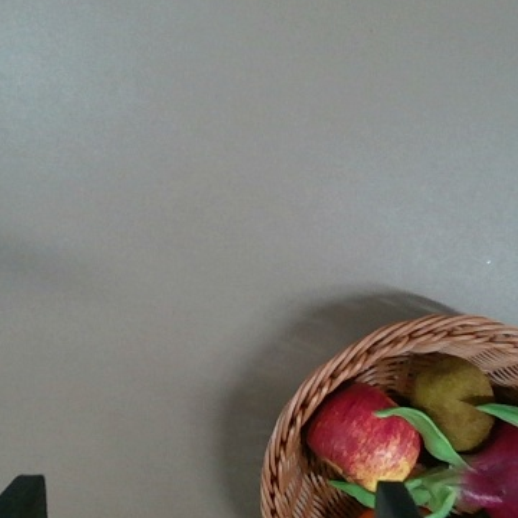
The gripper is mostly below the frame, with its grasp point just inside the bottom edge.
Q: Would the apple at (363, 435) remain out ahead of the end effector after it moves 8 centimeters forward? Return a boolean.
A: True
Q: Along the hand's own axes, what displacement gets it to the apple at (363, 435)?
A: 8.4 centimeters to the right; 3.9 centimeters down; 18.5 centimeters forward.
